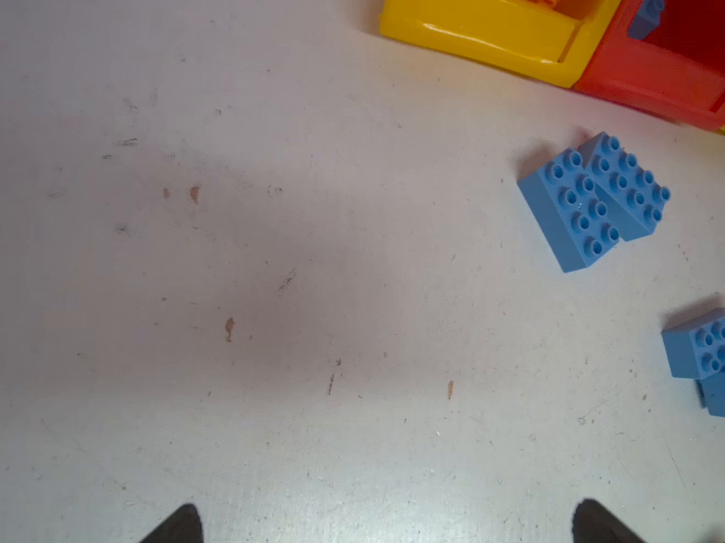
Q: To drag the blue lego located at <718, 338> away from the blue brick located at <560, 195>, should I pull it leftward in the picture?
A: No.
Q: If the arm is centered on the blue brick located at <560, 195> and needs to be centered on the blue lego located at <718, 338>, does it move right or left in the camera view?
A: Right.
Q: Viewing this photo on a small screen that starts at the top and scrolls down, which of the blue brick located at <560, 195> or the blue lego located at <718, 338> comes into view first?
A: The blue brick.
